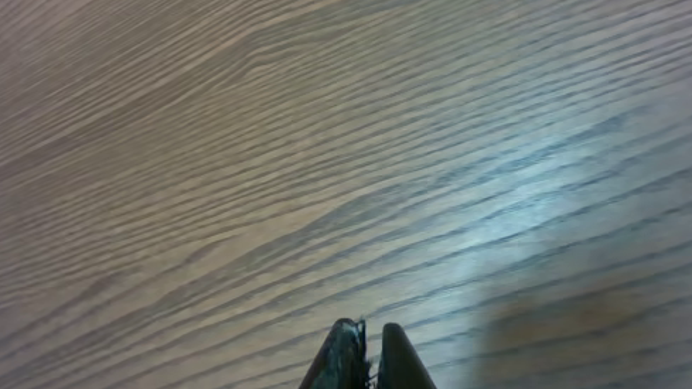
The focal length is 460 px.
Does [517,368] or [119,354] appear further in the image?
[119,354]

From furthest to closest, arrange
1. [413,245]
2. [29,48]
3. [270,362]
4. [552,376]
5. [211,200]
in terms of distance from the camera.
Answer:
[29,48] → [211,200] → [270,362] → [413,245] → [552,376]

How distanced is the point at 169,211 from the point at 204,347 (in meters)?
0.073

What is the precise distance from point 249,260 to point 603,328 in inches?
6.05

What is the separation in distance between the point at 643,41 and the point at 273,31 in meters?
0.168

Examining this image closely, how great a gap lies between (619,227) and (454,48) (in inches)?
3.81

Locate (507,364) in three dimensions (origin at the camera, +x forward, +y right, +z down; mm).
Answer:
(171, 61, 64)

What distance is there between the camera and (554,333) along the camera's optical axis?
16.5 cm

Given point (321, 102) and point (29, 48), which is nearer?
point (321, 102)

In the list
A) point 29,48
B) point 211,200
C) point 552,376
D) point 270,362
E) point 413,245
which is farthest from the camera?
point 29,48

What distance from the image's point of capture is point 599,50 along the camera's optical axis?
6.60 inches

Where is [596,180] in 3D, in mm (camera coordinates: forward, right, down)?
(164, 93, -5)

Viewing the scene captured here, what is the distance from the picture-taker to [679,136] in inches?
6.03

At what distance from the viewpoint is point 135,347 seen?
25.0cm

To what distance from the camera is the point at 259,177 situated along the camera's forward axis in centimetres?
22.9

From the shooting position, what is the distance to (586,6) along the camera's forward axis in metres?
0.171

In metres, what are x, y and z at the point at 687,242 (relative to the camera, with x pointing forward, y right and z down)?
(0.149, 0.117, 0.017)

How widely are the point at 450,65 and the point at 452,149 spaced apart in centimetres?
3.7

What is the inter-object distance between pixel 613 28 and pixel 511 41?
0.038 meters

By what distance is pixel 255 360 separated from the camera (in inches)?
8.59

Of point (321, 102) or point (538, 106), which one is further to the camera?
point (321, 102)

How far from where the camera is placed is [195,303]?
237 millimetres

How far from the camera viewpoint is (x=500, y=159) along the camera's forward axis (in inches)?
7.07
